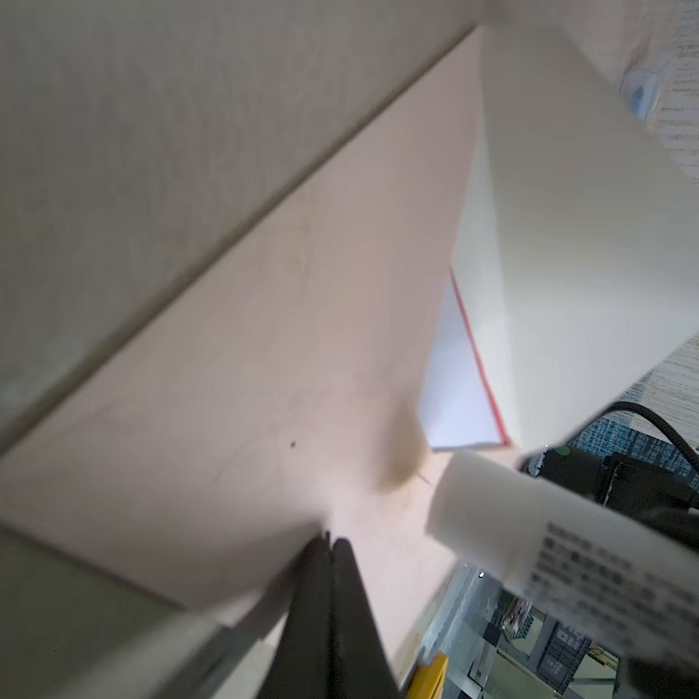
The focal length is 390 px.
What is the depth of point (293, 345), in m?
0.064
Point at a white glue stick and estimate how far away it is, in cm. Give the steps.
Pixel: (668, 607)
Edges: (643, 658), (692, 551)
Size in the image = √((692 − 643)² + (658 − 551)²) = 118 px
Actual size ≈ 2.1 cm
Depth = focal length × actual size / size in the image = 390 × 2.1 / 118 = 6.9 cm
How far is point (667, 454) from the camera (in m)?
0.611
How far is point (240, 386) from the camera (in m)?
0.058
